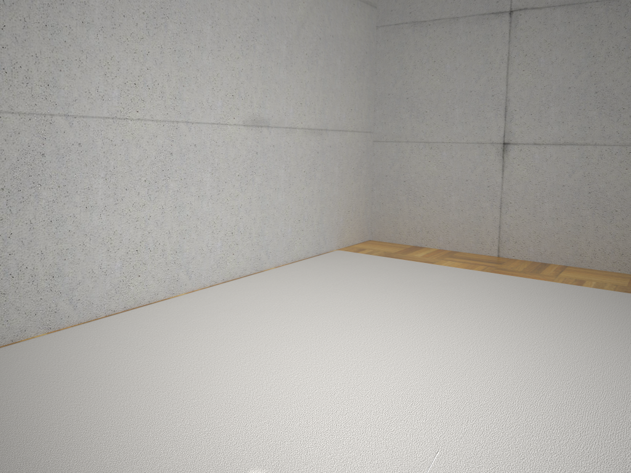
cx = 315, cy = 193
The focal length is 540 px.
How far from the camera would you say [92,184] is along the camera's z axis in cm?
315

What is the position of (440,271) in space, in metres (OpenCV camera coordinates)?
(1.06, 0.66, 4.61)

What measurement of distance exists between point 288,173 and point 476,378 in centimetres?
261

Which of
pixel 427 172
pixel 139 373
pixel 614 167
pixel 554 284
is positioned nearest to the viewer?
pixel 139 373

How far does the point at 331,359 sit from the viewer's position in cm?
268

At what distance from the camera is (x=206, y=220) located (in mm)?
3929

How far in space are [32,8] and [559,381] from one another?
124 inches

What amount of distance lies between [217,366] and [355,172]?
337 cm

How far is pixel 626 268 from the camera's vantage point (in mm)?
4655

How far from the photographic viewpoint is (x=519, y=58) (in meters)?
5.03

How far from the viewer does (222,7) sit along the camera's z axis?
3912 millimetres

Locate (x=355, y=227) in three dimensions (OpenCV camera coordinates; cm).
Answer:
(43, 37, 575)

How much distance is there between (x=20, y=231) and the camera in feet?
9.26

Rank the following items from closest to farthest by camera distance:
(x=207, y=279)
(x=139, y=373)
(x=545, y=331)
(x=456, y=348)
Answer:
(x=139, y=373), (x=456, y=348), (x=545, y=331), (x=207, y=279)

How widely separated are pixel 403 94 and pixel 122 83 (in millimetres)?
3220

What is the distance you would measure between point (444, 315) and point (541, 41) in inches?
113

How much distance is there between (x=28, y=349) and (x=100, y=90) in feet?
4.77

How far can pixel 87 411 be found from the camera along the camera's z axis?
2.13 m

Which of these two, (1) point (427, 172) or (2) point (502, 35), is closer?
(2) point (502, 35)

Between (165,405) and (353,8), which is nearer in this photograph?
(165,405)

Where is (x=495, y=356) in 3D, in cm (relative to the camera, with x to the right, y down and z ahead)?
(92, 83, 277)

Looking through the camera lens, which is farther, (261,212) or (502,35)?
(502,35)

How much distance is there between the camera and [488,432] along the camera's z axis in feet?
6.67
